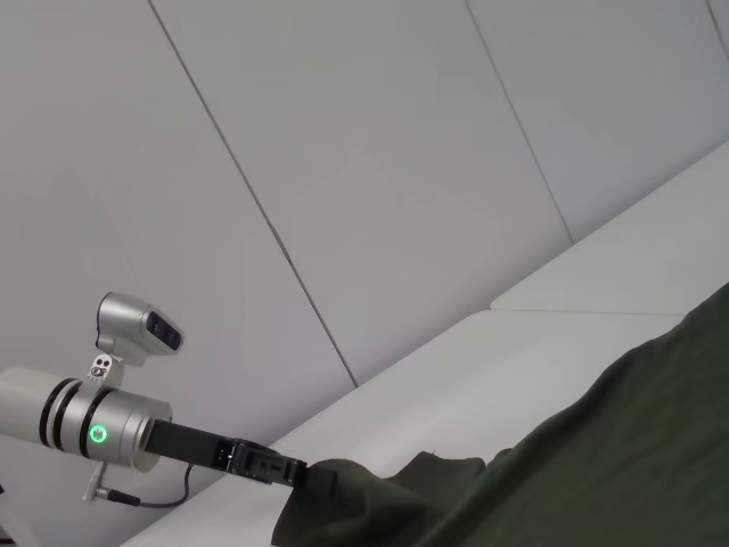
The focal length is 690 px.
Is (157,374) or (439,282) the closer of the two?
(157,374)

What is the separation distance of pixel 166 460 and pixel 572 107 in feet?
2.405

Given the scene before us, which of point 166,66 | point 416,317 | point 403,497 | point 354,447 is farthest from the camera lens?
point 416,317

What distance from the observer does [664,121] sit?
1.068 meters

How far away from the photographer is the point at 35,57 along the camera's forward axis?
764 mm

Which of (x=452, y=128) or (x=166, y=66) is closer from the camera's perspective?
(x=166, y=66)

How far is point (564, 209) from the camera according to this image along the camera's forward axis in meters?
1.013

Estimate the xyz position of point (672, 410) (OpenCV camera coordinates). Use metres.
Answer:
(0.203, 0.090, 0.470)

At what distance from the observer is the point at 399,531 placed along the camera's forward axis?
488 millimetres

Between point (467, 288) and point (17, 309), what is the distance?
1.835ft

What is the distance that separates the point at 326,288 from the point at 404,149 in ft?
0.705

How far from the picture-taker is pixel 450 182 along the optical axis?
0.950 meters

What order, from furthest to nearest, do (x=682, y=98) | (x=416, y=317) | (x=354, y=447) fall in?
1. (x=682, y=98)
2. (x=416, y=317)
3. (x=354, y=447)

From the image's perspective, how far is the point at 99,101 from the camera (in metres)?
0.789

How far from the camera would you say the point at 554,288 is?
860mm

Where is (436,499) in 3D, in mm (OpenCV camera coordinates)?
(49, 167, 518)

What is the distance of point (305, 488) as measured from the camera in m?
0.518

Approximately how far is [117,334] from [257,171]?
1.234ft

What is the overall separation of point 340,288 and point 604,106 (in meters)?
0.487

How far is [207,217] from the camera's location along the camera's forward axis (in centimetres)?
83.7

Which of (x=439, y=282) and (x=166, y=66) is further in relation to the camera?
(x=439, y=282)

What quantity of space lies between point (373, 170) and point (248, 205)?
17.2 centimetres

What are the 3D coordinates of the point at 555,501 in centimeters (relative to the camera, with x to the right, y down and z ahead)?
(11.3, 13.9, 42.8)
